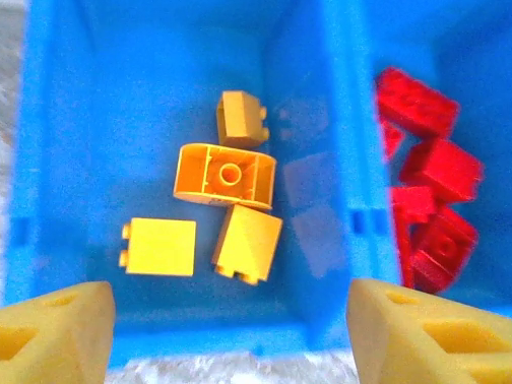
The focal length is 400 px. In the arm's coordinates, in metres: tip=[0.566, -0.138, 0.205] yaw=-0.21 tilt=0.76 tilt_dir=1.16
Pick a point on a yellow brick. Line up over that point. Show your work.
Yellow brick: at (161, 244)
Going straight down, the gripper lands at: (180, 283)
Gap right in the image ≈ -0.014 m
Gap up in the image ≈ 0.023 m
Image right, in the arm's axes = (cos(yaw), sin(yaw)) = (cos(-0.21), sin(-0.21)) = (0.978, -0.208)
Image up, in the arm's axes = (-sin(yaw), cos(yaw)) = (0.208, 0.978)
Move = gap right × image right + gap up × image up = -0.014 × (0.978, -0.208) + 0.023 × (0.208, 0.978) = (-0.009, 0.025) m
Target = tip + move = (0.566, -0.138) + (-0.009, 0.025) = (0.557, -0.113) m
Distance to move = √((-0.009)² + 0.025²) = 0.027 m
Lined up before moving (within 0.02 m)? 0.027 ≥ 0.02, so no
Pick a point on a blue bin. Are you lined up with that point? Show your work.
Blue bin: at (165, 9)
Going straight down, the gripper lands at: (180, 283)
Gap right in the image ≈ -0.018 m
Gap up in the image ≈ 0.185 m
Image right, in the arm's axes = (cos(yaw), sin(yaw)) = (cos(-0.21), sin(-0.21)) = (0.978, -0.208)
Image up, in the arm's axes = (-sin(yaw), cos(yaw)) = (0.208, 0.978)
Move = gap right × image right + gap up × image up = -0.018 × (0.978, -0.208) + 0.185 × (0.208, 0.978) = (0.021, 0.185) m
Target = tip + move = (0.566, -0.138) + (0.021, 0.185) = (0.587, 0.047) m
Distance to move = √(0.021² + 0.185²) = 0.186 m
Lined up (within 0.02 m)? 0.186 ≥ 0.02, so no
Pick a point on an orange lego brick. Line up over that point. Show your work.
Orange lego brick: at (216, 175)
Going straight down, the gripper lands at: (180, 283)
Gap right in the image ≈ 0.018 m
Gap up in the image ≈ 0.064 m
Image right, in the arm's axes = (cos(yaw), sin(yaw)) = (cos(-0.21), sin(-0.21)) = (0.978, -0.208)
Image up, in the arm's axes = (-sin(yaw), cos(yaw)) = (0.208, 0.978)
Move = gap right × image right + gap up × image up = 0.018 × (0.978, -0.208) + 0.064 × (0.208, 0.978) = (0.031, 0.059) m
Target = tip + move = (0.566, -0.138) + (0.031, 0.059) = (0.597, -0.079) m
Distance to move = √(0.031² + 0.059²) = 0.067 m
Lined up before moving (within 0.02 m)? 0.067 ≥ 0.02, so no
